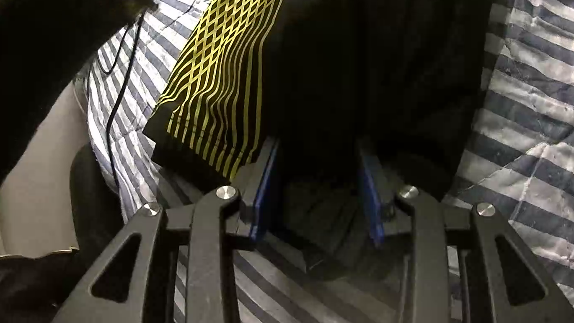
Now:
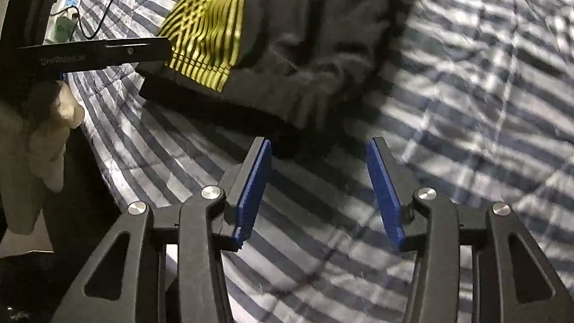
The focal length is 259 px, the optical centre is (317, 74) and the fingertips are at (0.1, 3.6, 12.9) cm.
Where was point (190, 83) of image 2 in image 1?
[202, 162]
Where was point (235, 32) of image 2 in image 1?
[255, 96]
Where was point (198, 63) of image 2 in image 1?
[210, 137]
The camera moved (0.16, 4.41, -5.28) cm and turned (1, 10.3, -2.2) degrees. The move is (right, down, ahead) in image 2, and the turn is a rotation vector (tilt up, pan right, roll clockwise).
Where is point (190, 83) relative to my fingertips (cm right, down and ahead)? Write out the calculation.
In image 1: (202, 162)
Lens distortion: too large to triangulate
Depth ~ 16.3 cm
Right of the camera ~ -8.7 cm
Down from the camera ~ 0.7 cm
Offset = (right, down, depth) - fingertips = (-8.7, 0.7, 16.3) - (0.1, 3.6, 12.9) = (-8.8, -2.9, 3.4) cm
Is that point where the fingertips would close? no
